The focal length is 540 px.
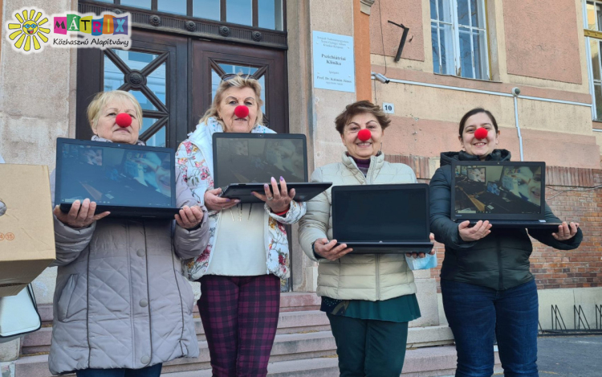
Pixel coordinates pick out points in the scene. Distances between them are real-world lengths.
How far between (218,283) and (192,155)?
25.7 inches

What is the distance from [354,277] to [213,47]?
13.5ft

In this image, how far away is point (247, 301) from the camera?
2580 mm

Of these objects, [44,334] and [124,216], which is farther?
[44,334]

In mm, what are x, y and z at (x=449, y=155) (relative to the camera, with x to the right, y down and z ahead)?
(899, -200, 3291)

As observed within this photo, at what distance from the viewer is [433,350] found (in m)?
5.14

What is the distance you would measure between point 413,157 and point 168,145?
3.26 metres

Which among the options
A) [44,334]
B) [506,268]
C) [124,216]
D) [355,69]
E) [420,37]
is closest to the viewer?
[124,216]

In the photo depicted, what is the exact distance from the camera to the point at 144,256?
7.59ft

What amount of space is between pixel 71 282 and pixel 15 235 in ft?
1.72

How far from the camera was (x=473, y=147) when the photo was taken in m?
3.20

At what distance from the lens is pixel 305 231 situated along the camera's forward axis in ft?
9.24

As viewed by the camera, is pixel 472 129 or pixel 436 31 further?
pixel 436 31

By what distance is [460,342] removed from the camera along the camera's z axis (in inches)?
117

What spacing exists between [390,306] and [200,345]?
2203mm

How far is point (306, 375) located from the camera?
4.20m

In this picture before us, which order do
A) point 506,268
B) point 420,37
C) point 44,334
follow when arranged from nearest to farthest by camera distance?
point 506,268
point 44,334
point 420,37

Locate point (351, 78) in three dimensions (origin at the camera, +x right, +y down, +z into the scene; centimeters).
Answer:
(58, -127, 627)

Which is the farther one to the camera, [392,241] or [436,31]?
[436,31]

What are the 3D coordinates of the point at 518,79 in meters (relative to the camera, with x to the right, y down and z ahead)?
(3.32, -1.67, 8.27)

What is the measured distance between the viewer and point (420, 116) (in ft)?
24.5

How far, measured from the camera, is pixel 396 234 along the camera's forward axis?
264 centimetres

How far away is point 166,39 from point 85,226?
4169 millimetres
